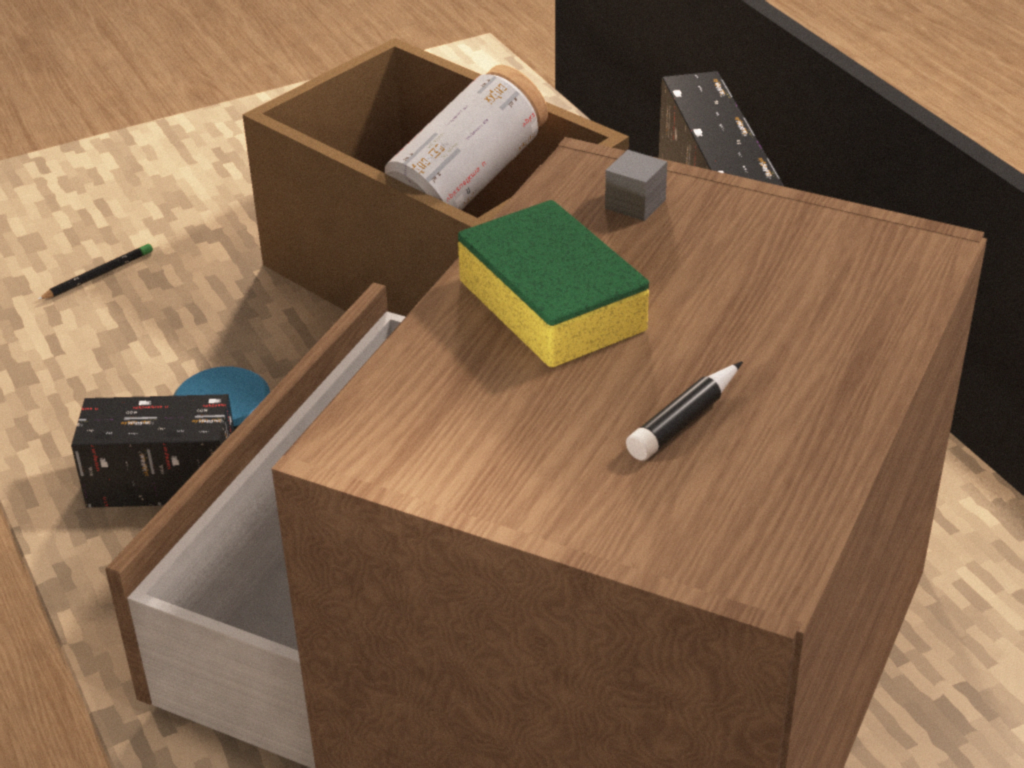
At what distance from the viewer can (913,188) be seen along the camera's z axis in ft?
5.03

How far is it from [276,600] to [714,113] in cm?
57.7

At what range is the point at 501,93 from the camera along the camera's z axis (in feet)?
4.81

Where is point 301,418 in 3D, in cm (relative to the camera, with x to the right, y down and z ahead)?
(-16.1, 2.6, 127.3)

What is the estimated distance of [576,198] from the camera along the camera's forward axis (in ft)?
3.79

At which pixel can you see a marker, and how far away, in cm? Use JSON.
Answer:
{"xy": [679, 413], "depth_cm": 94.8}

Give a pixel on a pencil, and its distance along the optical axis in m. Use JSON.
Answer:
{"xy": [97, 271], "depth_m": 1.635}

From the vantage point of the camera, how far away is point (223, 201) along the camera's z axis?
5.724ft

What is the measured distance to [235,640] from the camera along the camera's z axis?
1.10 m

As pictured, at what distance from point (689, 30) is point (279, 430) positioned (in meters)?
0.78

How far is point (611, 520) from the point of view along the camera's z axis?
90.2 centimetres

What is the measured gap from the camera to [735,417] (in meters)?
0.97

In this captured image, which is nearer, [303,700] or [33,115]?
[303,700]

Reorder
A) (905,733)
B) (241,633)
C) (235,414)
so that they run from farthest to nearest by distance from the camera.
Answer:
(235,414) > (905,733) > (241,633)

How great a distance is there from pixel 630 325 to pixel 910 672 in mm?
389

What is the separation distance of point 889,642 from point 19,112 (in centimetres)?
293.1

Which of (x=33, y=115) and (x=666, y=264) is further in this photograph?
(x=33, y=115)

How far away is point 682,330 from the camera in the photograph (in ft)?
3.39

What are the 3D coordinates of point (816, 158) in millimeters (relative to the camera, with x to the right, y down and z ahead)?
(304, -225, 1660)
